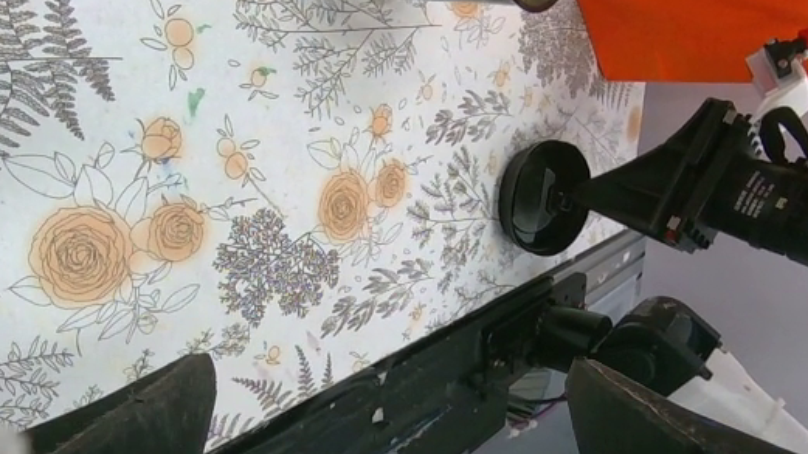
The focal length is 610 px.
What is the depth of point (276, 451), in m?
0.350
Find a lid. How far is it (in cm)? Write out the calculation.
Pixel: (542, 219)
Edges: (539, 254), (547, 142)
Size in pixels = sqrt((547 - 539)**2 + (254 - 142)**2) = 112 px
Real size ~ 9.1 cm
Depth = focal length * real size / size in pixels = 610 * 9.1 / 112 = 49.6 cm
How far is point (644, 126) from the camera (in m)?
0.724
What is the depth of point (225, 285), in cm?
29.4
